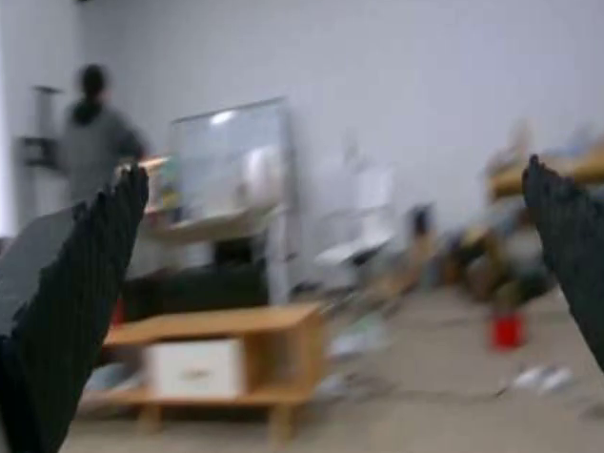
Answer this for the image: point [502, 273] closer to the camera than point [169, 10]?
A) Yes
B) No
Answer: A
Compute the depth of point [332, 424] in camera coordinates.
A) 2.10m
B) 3.47m
Answer: A
Distance from camera: which is greater, point [347, 122] or point [488, 247]?
A) point [347, 122]
B) point [488, 247]
Answer: A
Tell me the distance from the viewpoint to point [510, 242].
A) 3.70m
B) 5.24m
Answer: A
